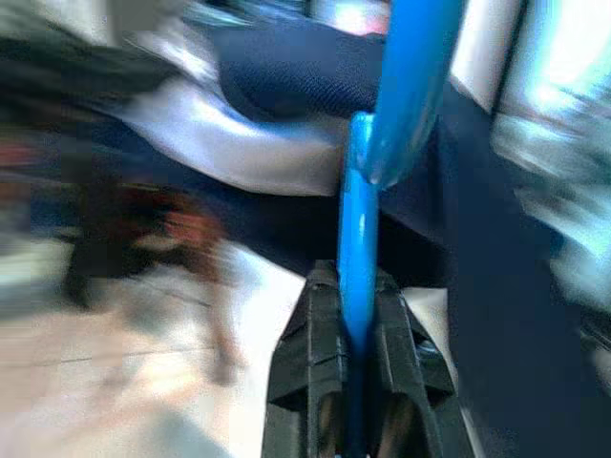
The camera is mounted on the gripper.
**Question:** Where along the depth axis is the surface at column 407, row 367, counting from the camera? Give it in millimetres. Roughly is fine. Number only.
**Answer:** 64

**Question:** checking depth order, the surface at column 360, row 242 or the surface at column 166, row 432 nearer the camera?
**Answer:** surface at column 360, row 242

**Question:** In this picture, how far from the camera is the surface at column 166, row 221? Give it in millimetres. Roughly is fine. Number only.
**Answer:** 860

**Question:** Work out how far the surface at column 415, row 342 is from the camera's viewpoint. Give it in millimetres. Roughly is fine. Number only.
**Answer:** 71

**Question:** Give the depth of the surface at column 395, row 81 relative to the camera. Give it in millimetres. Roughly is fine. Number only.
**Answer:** 63

